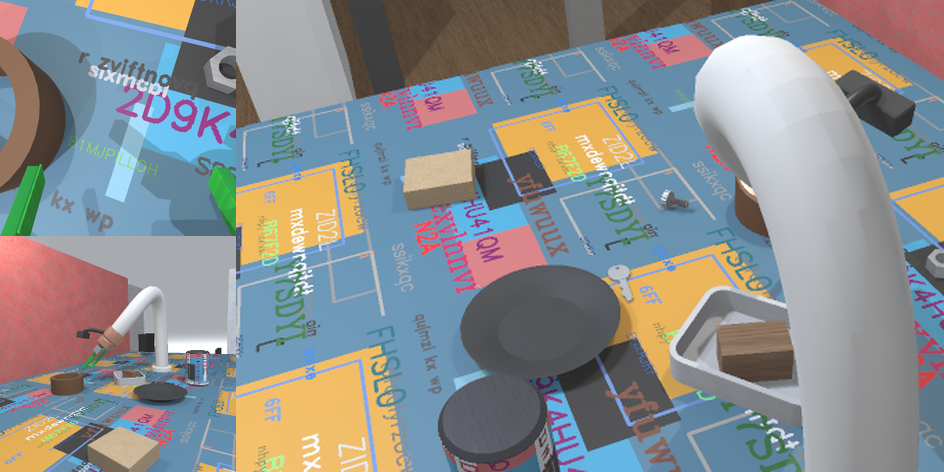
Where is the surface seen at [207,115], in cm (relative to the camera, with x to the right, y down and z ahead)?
(6.2, -0.2, 16.1)

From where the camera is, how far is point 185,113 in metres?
0.162

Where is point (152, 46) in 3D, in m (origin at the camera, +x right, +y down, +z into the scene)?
(0.025, -0.054, 0.171)

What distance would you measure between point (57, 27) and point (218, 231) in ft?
0.617

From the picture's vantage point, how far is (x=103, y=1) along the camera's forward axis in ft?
0.585

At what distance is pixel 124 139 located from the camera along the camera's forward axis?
16.3 centimetres

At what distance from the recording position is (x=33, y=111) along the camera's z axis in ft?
0.394

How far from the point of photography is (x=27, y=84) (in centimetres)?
12.2

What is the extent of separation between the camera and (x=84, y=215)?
157 millimetres

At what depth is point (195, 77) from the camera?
16.5 centimetres

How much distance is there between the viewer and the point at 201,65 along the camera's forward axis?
0.166 meters

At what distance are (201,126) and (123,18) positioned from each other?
0.100 m

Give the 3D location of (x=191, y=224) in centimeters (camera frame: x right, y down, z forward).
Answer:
(4.8, 7.0, 15.2)

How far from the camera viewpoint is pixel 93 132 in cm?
16.5
